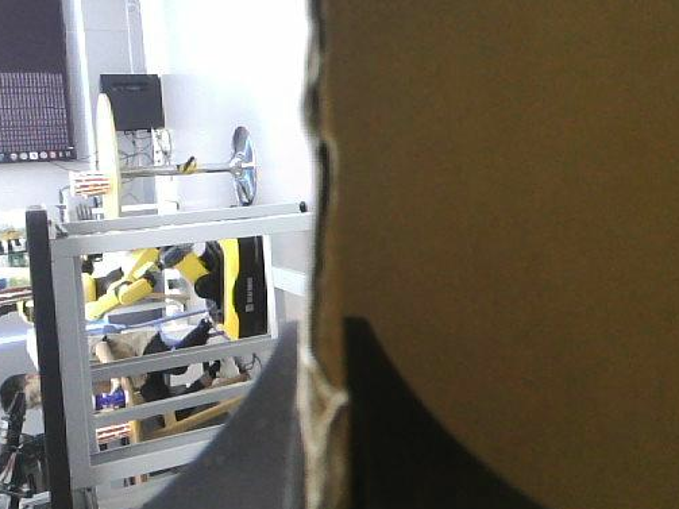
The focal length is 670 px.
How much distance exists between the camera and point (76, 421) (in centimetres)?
203.1

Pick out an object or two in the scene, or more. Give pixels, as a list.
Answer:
- board (543,173)

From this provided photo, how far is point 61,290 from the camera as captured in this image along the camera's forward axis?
1.95 meters

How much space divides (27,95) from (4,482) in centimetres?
411.4

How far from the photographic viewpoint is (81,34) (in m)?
5.59

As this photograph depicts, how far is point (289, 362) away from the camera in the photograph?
0.10 m

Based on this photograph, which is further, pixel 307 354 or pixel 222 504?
pixel 307 354

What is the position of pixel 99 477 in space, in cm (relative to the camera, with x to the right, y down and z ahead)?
(-73.2, 67.4, 210.2)

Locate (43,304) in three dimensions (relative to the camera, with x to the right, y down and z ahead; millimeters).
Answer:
(-852, 142, 1935)

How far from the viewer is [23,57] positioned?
5.45 m

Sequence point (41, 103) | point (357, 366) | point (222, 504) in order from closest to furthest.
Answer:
point (222, 504) < point (357, 366) < point (41, 103)

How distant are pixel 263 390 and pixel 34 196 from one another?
20.291 ft

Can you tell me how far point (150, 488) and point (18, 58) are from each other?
4562mm

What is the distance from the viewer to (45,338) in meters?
1.96

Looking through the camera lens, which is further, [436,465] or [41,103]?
[41,103]

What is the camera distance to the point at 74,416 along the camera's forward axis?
2.03 meters

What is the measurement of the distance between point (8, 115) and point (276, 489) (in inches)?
244.27

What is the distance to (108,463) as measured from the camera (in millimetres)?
2122
